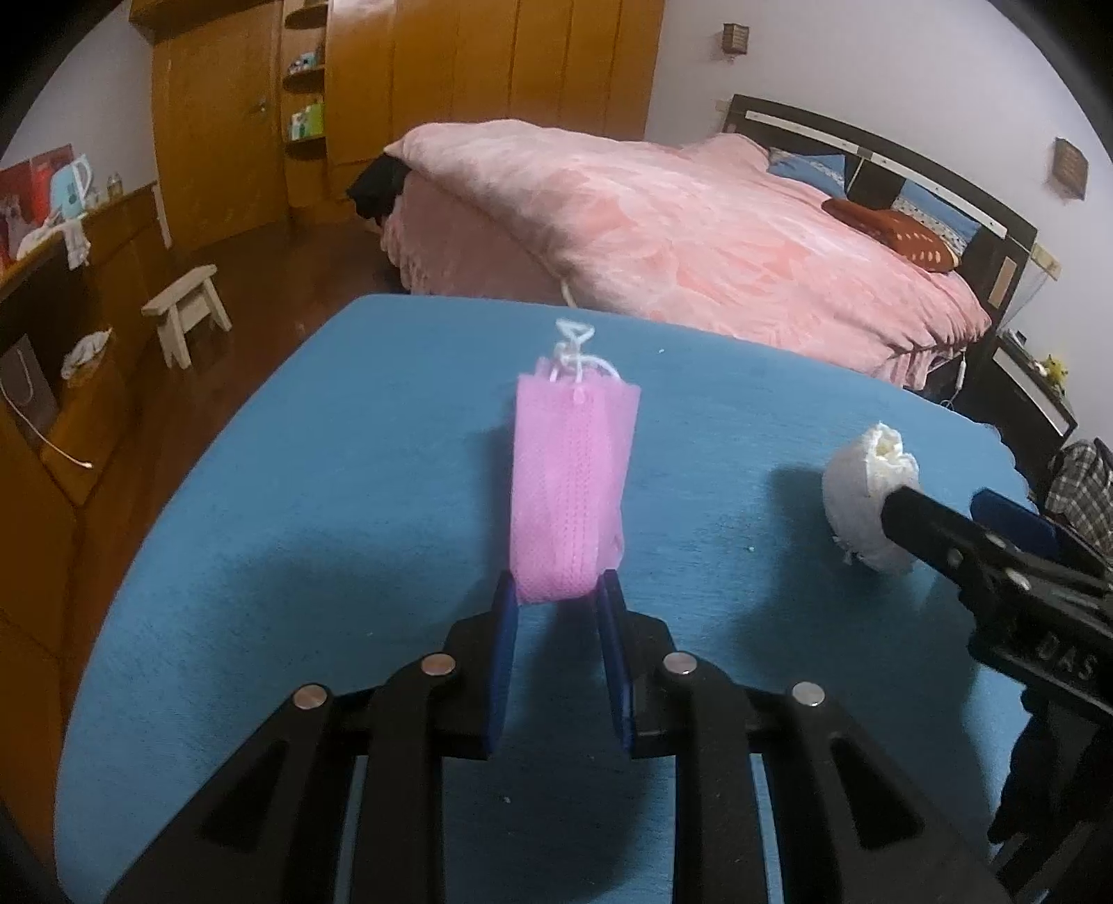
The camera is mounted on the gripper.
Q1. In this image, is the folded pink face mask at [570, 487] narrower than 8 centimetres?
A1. yes

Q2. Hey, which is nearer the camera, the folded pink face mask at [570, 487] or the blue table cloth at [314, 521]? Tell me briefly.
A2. the folded pink face mask

